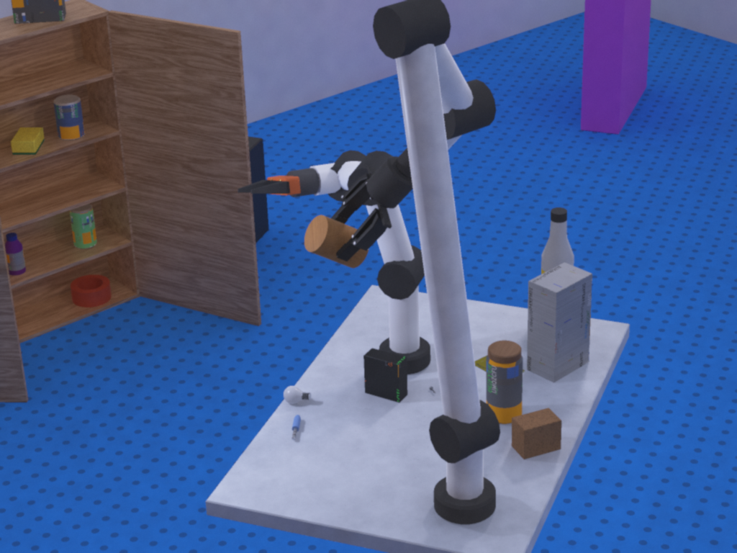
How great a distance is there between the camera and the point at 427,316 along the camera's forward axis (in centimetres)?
308.7

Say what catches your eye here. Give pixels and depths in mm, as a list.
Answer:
- cylinder (331, 240): 2556 mm

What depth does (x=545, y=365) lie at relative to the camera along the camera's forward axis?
9.392 ft

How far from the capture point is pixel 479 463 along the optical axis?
2.48 metres

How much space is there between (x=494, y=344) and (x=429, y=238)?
431 millimetres

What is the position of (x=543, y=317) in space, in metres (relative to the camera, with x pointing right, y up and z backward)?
(0.306, -0.071, -2.823)

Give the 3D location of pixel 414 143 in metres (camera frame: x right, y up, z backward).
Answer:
(0.066, 0.189, -2.297)

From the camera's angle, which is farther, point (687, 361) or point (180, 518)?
point (687, 361)

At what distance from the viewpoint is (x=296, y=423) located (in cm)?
274.9

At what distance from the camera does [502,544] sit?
2458mm

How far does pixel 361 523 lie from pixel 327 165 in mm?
731

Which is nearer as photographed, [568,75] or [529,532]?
[529,532]

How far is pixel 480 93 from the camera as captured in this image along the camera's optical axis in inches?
95.27

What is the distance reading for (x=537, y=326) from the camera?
2842 mm

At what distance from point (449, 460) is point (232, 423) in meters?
1.77

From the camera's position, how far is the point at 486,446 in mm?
2472

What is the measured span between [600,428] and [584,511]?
357mm

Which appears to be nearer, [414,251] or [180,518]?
[414,251]
